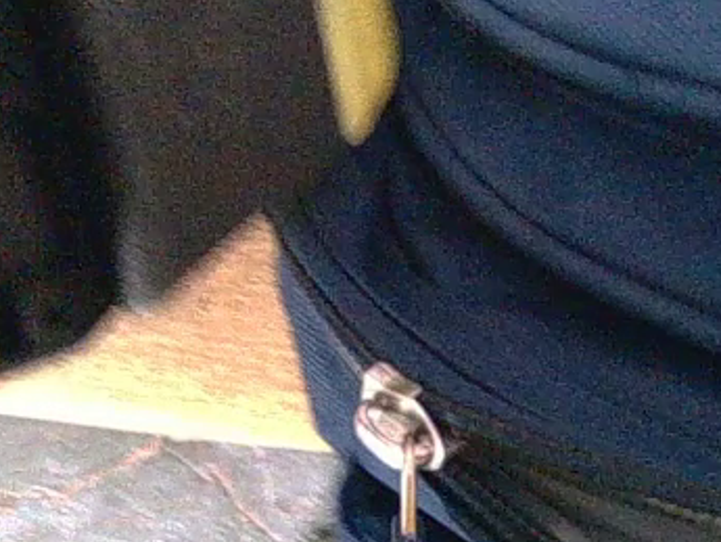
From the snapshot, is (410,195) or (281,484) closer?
(410,195)

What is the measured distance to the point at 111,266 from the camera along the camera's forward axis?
0.096m

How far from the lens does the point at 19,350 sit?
87 millimetres

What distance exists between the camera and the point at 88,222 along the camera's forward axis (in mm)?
93

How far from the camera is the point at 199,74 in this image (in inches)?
3.68

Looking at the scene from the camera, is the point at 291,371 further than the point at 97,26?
Yes

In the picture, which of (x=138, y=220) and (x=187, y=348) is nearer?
(x=138, y=220)

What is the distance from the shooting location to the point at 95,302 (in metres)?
0.094

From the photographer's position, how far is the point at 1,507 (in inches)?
9.41

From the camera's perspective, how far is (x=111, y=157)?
0.294 ft

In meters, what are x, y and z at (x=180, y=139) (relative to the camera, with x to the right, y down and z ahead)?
(-0.020, -0.014, 0.093)

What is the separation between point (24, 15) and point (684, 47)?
3.05 inches

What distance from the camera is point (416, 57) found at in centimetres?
13.2

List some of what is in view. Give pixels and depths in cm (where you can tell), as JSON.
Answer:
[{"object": "tan case", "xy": [166, 363], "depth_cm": 17.2}, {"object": "silver slider", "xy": [393, 415]}]

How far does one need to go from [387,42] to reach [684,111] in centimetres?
4.3

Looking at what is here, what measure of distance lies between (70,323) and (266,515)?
0.121 metres

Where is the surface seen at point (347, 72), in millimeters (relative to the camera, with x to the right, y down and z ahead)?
(-1, -26, 110)
